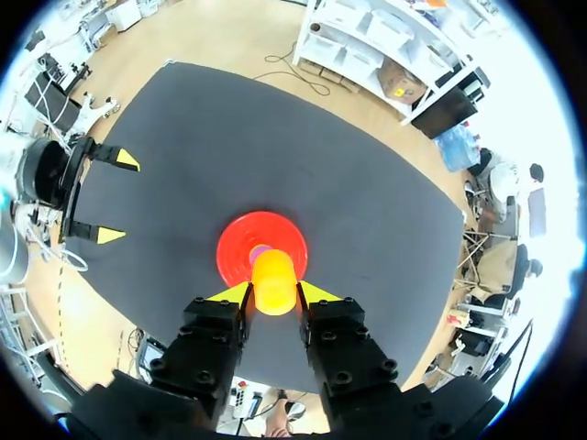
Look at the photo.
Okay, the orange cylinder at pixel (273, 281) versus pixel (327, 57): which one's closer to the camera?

the orange cylinder at pixel (273, 281)

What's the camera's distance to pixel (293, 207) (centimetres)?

38.6 cm

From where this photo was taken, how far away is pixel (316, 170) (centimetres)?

40.3 cm

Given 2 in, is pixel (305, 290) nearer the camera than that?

no

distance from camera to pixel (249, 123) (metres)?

0.398 m

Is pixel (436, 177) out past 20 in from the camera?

yes

